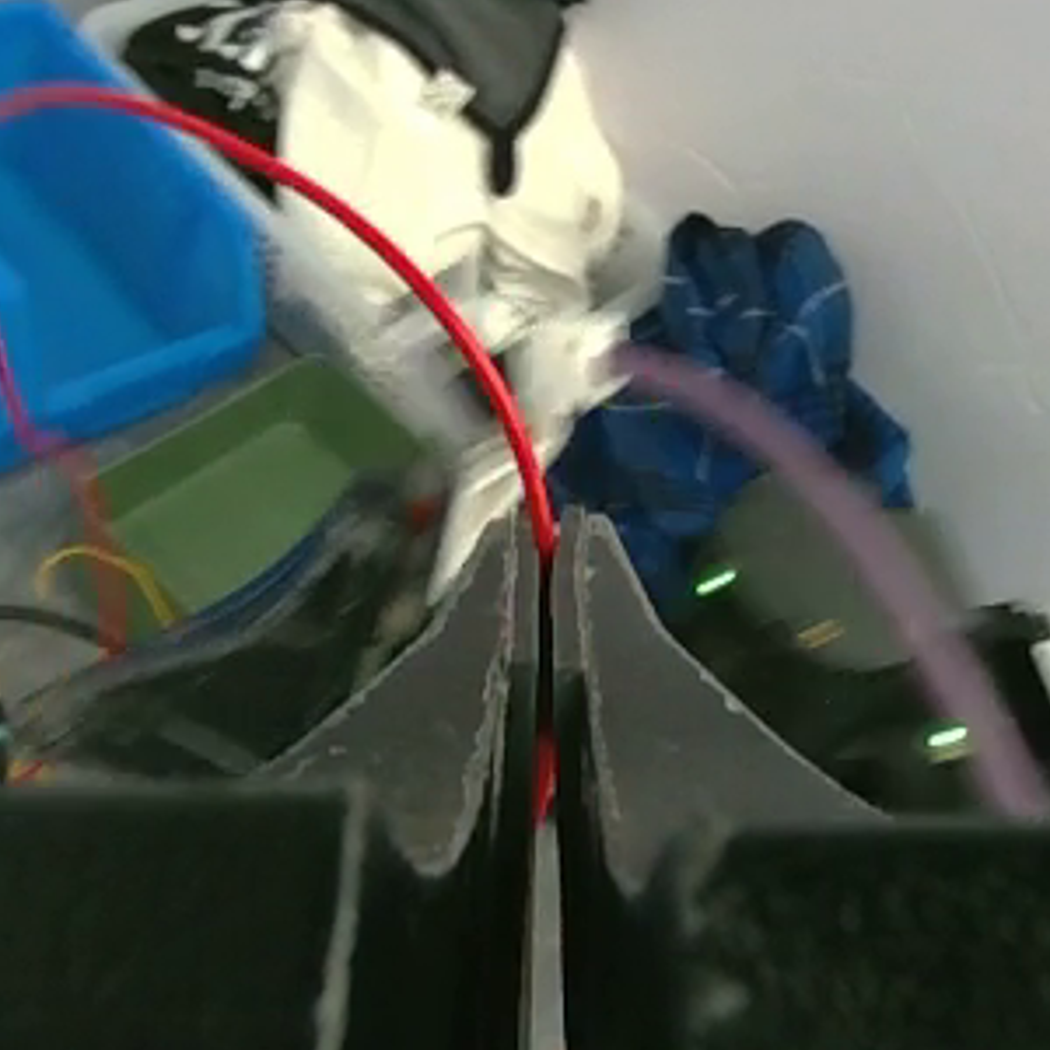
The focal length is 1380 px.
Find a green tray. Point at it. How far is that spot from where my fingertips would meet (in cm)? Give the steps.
Where the fingertips would meet: pixel (550, 543), depth: about 14.9 cm
Green tray: pixel (208, 505), depth: about 74.2 cm
Forward = object depth - fingertip depth = 74.2 - 14.9 = 59.3 cm
Right of the fingertips: about -19.2 cm
Down from the fingertips: about 5.4 cm
Total distance = sqrt(forward^2 + right^2 + down^2) = sqrt(59.3^2 + (-19.2)^2 + 5.4^2) = 62.6 cm
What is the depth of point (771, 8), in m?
0.83
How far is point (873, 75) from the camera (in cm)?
81.2
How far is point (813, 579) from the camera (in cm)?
31.3
